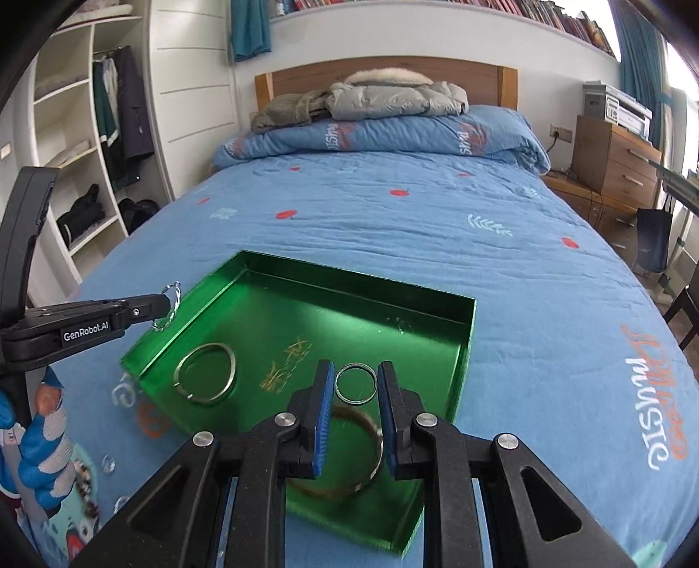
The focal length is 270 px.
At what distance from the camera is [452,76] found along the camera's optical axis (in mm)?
1026

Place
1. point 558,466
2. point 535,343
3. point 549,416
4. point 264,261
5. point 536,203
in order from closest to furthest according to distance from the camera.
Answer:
point 558,466 < point 549,416 < point 535,343 < point 264,261 < point 536,203

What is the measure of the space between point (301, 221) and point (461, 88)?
1117mm

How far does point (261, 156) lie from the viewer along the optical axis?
1.079 m

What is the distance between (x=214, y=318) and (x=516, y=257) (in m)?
0.432

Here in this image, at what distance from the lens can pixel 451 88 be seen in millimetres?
889

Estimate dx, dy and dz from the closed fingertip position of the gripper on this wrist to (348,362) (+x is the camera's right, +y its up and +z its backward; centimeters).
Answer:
(-0.8, -2.0, -10.3)

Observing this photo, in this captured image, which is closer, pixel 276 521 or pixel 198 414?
pixel 276 521

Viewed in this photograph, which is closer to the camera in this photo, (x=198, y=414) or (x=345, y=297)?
(x=198, y=414)

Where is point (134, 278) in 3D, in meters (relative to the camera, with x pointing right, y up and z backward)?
(-0.425, 0.038, -0.387)

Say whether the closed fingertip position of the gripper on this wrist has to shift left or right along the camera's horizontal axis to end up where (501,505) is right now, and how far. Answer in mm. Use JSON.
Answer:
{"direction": "right", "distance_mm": 33}

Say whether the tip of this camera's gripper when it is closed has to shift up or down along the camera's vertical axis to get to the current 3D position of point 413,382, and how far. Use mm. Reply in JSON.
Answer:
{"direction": "down", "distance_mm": 35}

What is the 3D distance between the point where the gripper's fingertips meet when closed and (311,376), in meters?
0.108

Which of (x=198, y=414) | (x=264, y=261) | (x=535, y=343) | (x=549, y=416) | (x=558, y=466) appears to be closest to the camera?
(x=558, y=466)

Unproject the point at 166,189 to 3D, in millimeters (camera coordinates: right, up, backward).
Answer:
(-1037, 593, -1118)

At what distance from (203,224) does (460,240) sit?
532 millimetres

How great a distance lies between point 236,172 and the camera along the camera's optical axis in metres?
0.935

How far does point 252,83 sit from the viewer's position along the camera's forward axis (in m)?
1.283

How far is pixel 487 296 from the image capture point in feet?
0.970

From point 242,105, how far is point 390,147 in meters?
1.271

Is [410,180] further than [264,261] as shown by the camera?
Yes

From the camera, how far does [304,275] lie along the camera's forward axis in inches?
12.41

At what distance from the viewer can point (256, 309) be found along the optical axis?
0.297 m

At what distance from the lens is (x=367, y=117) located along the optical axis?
93.2cm

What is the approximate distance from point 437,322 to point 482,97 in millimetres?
1515

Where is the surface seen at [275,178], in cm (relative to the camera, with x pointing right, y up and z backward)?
(-24.7, 37.0, -75.1)

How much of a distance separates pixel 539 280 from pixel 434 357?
0.218 metres
